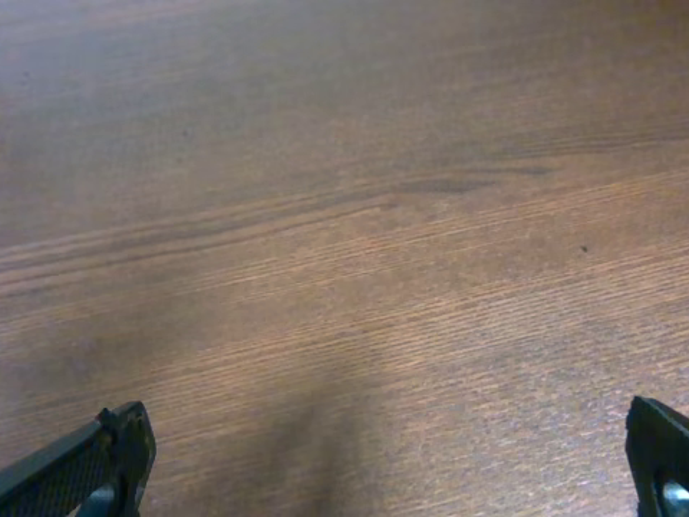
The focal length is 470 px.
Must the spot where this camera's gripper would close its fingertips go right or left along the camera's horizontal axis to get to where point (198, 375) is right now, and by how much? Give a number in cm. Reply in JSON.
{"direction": "left", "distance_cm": 7.4}

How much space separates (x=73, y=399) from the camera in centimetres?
22.2

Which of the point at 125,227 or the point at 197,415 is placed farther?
the point at 125,227

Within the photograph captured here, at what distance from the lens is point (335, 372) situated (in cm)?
21.6

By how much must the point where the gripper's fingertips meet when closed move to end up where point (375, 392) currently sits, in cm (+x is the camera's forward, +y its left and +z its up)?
(11.4, -0.8, -2.6)

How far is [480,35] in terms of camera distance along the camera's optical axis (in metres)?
0.364

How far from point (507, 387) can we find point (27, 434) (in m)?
0.214

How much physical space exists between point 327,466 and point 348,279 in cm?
9.1

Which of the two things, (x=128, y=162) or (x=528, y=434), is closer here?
(x=528, y=434)

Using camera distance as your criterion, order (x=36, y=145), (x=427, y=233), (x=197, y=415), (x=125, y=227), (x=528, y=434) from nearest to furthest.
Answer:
(x=528, y=434)
(x=197, y=415)
(x=427, y=233)
(x=125, y=227)
(x=36, y=145)

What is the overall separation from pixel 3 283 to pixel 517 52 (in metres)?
0.371

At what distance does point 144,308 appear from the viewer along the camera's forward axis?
0.811 ft

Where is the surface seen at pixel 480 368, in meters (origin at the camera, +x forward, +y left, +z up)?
(0.210, -0.063, -0.050)

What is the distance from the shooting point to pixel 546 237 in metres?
0.247

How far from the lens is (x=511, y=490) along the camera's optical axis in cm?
18.1

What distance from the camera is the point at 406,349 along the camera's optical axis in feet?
0.719

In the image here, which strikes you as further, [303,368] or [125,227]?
[125,227]

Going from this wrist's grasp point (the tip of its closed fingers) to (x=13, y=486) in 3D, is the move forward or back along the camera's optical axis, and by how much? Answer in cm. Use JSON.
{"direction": "back", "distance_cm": 2.4}

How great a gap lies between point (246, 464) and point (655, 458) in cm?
16.2

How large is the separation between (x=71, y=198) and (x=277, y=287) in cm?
15.2

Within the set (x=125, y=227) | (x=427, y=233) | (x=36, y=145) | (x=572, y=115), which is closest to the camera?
(x=427, y=233)

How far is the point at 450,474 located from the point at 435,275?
96mm

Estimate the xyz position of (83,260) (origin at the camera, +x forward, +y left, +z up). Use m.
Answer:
(0.269, 0.144, -0.001)

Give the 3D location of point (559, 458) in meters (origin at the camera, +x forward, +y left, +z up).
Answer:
(0.185, -0.088, -0.082)

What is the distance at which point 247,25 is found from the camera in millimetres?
400

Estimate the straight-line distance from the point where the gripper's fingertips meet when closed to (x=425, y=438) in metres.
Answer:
0.113

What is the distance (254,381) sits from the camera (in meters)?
0.218
